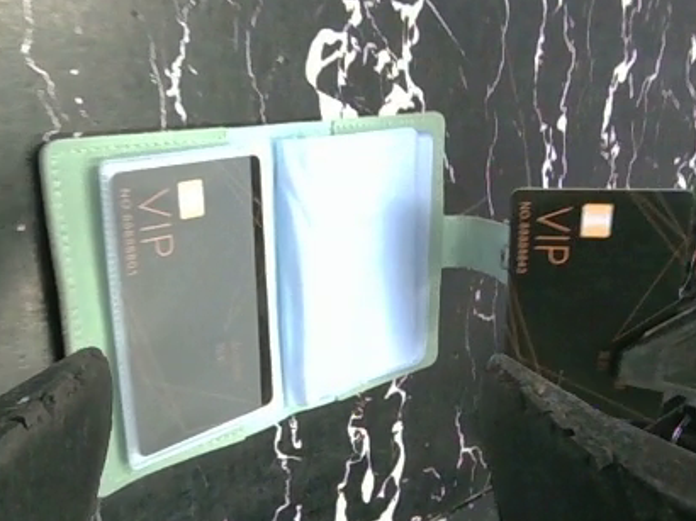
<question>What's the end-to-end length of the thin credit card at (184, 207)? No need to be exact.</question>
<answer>Approximately 85 mm</answer>
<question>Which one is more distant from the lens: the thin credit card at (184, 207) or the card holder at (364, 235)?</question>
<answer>The card holder</answer>
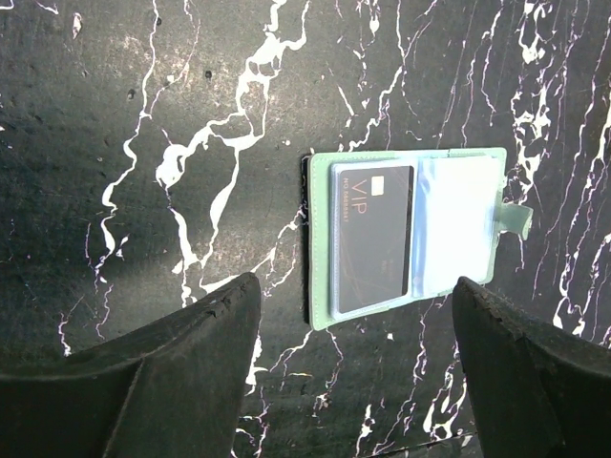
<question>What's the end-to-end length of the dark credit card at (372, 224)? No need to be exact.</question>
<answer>Approximately 84 mm</answer>
